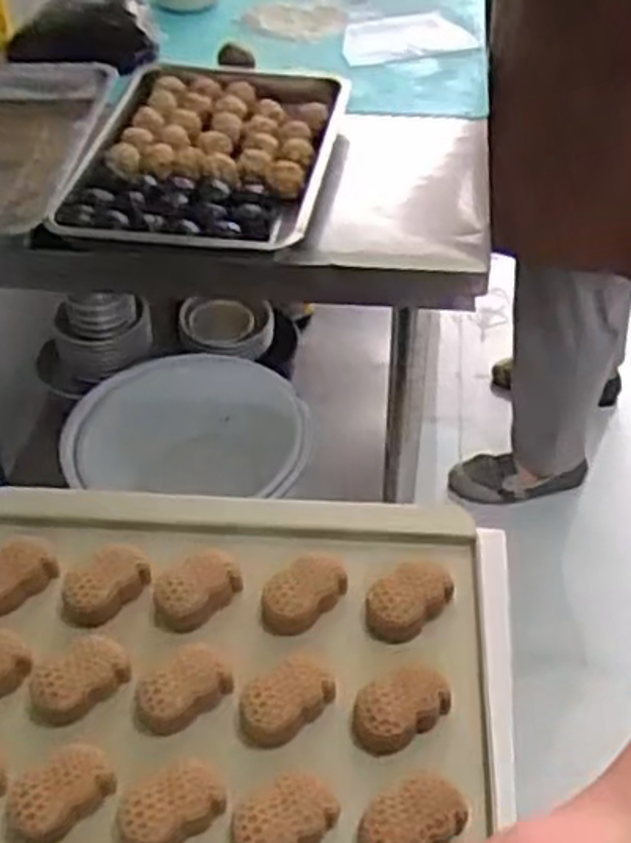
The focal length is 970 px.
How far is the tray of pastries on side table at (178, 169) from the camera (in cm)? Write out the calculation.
Edge pixels: (44, 224), (348, 81)
Real size: about 41.0 cm
Size in pixels = sqrt((348 - 44)^2 + (224 - 81)^2) = 336 px
Depth = focal length * real size / size in pixels = 970 * 41.0 / 336 = 118.4 cm
